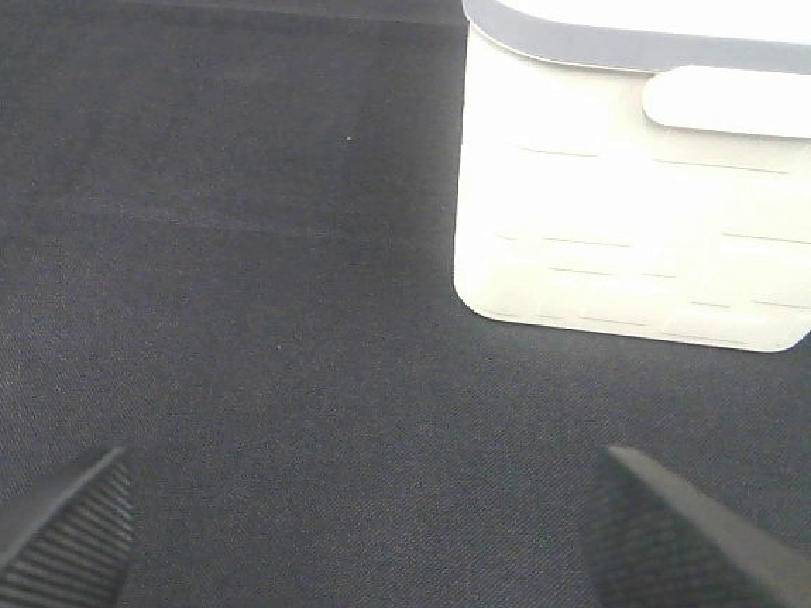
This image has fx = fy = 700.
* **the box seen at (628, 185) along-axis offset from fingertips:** 234mm
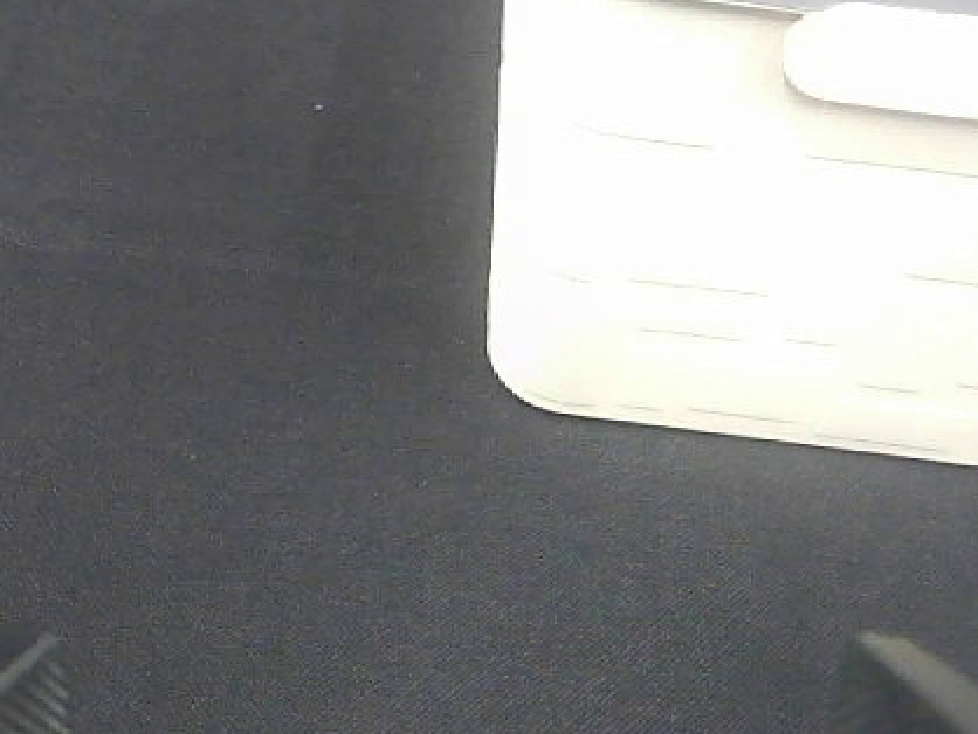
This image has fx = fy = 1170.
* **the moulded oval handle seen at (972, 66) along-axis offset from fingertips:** 200mm
